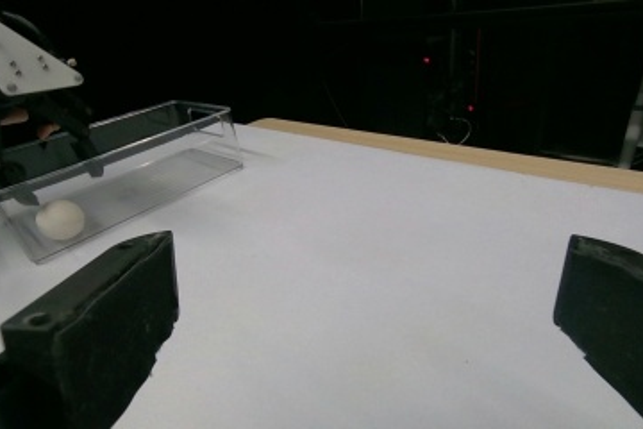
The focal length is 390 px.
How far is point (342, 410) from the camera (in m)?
0.201
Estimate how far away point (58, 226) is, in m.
0.378
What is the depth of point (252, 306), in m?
0.279
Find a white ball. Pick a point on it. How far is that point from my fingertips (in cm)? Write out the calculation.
Where the fingertips would meet: at (356, 236), depth: about 11.2 cm
White ball: at (59, 218), depth: about 37.8 cm
Forward = object depth - fingertip depth = 37.8 - 11.2 = 26.6 cm
Right of the fingertips: about -27.0 cm
Down from the fingertips: about -0.2 cm
Total distance = sqrt(forward^2 + right^2 + down^2) = sqrt(26.6^2 + (-27.0)^2 + (-0.2)^2) = 37.9 cm
